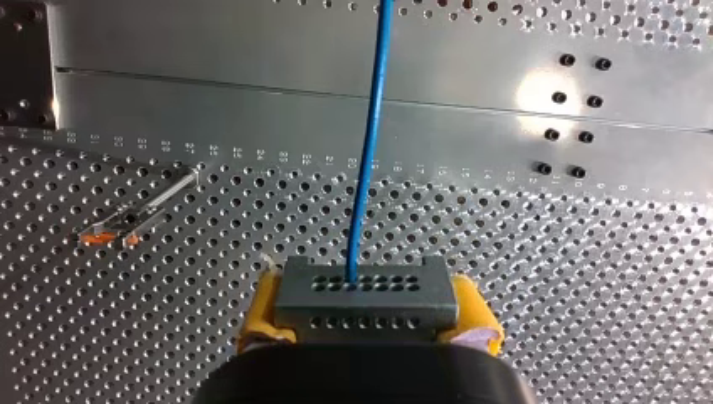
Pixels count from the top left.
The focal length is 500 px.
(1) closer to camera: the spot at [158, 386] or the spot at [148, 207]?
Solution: the spot at [148, 207]
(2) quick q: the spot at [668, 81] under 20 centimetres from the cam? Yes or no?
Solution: no
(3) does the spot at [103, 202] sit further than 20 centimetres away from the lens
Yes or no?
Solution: yes
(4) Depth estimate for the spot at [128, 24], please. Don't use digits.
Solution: forty centimetres
